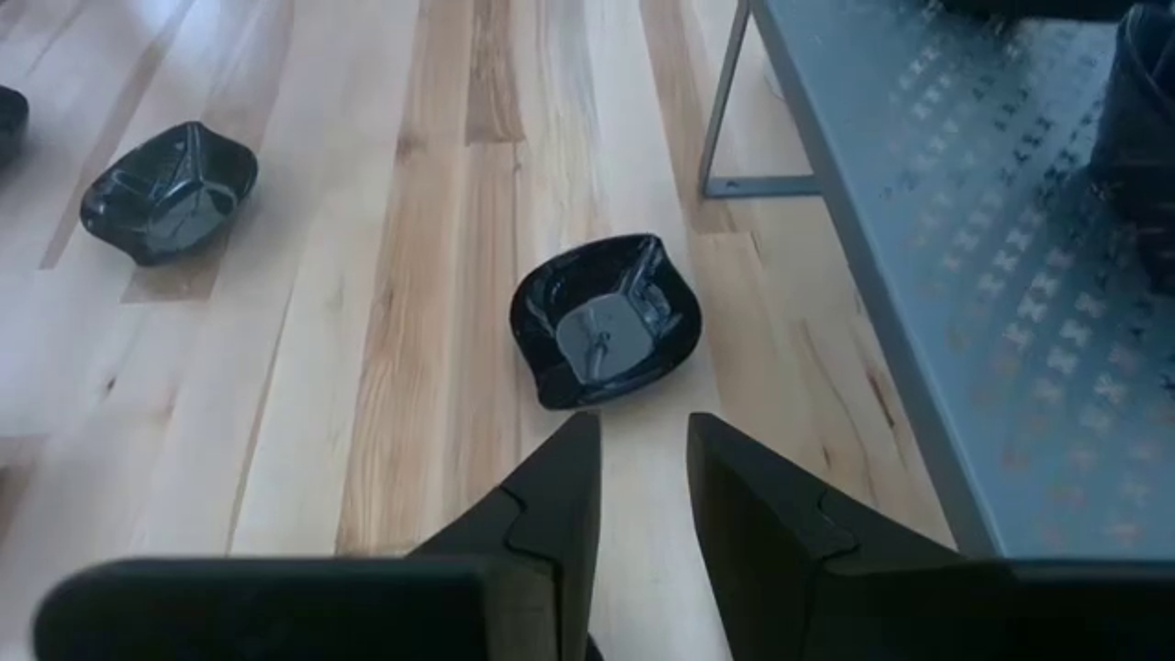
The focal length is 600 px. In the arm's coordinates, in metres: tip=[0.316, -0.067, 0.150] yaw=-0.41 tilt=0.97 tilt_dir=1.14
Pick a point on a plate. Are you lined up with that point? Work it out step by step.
Plate: at (606, 340)
Where the gripper would land if it went straight down: (607, 606)
Error right in the image ≈ 0.001 m
Error up in the image ≈ 0.120 m
Image right, in the arm's axes = (cos(yaw), sin(yaw)) = (cos(-0.41), sin(-0.41)) = (0.917, -0.399)
Image up, in the arm's axes = (-sin(yaw), cos(yaw)) = (0.399, 0.917)
Move = error right * image right + error up * image up = 0.001 * (0.917, -0.399) + 0.120 * (0.399, 0.917) = (0.049, 0.110) m
Target = tip + move = (0.316, -0.067) + (0.049, 0.110) = (0.365, 0.043) m
Length of the move = sqrt(0.049^2 + 0.110^2) = 0.120 m
Lined up (within 0.02 m)? 0.120 >= 0.02, so no
